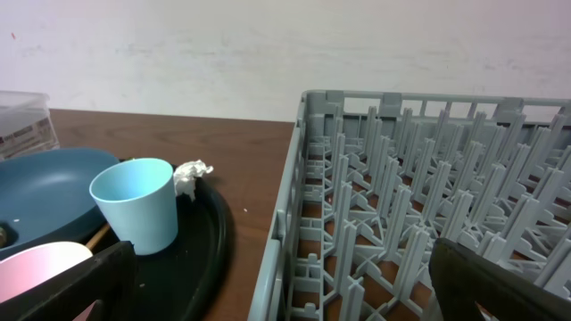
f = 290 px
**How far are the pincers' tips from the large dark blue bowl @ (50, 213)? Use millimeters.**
Approximately 400 millimeters.

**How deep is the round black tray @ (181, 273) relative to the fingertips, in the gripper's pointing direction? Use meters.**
That'd be 0.145 meters.

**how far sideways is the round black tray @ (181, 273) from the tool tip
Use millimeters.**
Estimate: 103 millimeters to the left.

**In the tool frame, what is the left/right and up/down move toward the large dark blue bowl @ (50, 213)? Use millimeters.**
It's 297 millimeters to the left and 143 millimeters down in the gripper's frame.

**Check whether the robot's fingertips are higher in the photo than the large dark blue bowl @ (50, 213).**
No.

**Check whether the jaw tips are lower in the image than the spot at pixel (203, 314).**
No.

